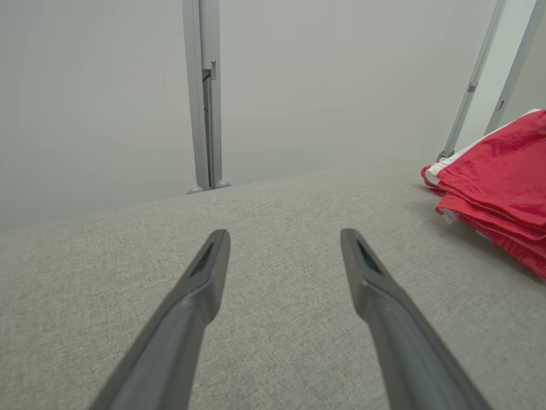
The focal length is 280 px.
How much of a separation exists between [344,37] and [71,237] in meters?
0.700

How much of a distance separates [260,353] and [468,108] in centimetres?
116.7

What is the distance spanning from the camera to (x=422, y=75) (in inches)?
32.61

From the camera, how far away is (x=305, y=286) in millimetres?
218

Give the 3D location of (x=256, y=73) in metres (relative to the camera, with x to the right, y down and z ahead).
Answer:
(-0.038, -0.295, 0.624)

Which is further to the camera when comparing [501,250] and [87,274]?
[501,250]

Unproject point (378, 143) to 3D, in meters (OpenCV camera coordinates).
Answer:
(0.344, -0.200, 0.893)

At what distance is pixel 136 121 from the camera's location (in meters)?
0.538

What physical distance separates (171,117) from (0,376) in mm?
498

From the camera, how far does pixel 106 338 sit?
175 mm

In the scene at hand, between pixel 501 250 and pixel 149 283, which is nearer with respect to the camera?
pixel 149 283

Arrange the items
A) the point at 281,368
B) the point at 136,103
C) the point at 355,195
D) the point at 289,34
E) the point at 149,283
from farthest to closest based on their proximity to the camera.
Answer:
the point at 289,34
the point at 136,103
the point at 355,195
the point at 149,283
the point at 281,368

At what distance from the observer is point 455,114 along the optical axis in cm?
98.2

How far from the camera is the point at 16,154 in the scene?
18.30 inches

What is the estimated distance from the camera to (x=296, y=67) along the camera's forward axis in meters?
0.657

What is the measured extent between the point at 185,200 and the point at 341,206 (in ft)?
0.612

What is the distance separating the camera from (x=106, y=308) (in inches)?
7.66

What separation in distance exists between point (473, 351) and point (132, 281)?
0.245 meters

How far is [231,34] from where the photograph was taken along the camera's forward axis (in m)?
0.562

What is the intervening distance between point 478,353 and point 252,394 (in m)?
0.150

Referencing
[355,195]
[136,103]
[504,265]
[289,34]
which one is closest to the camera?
[504,265]

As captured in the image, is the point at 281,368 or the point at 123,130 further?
the point at 123,130

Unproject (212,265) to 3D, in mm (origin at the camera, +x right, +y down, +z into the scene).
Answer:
(-18, 18, 85)
